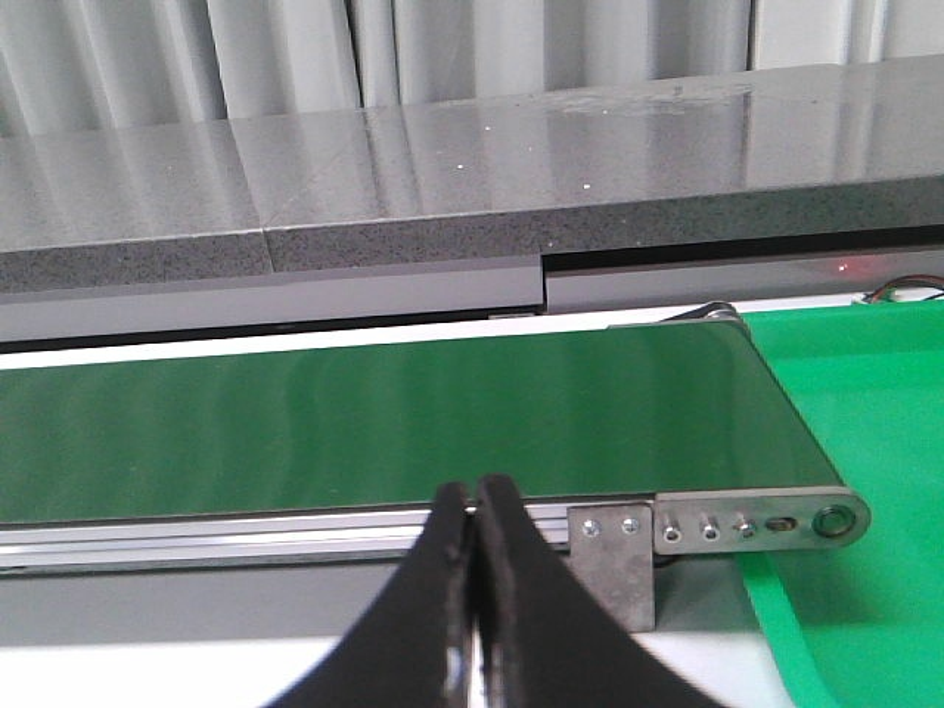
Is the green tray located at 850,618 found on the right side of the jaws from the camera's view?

yes

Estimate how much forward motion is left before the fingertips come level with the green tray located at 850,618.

15.4 cm along the approach axis.

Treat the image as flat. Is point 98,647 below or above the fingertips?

In the image, point 98,647 is below the fingertips.

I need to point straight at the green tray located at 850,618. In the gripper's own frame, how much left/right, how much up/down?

The gripper should go 15.9 cm right and 15.1 cm down.

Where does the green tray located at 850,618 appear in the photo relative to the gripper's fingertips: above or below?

The green tray located at 850,618 appears below the gripper's fingertips in the photo.

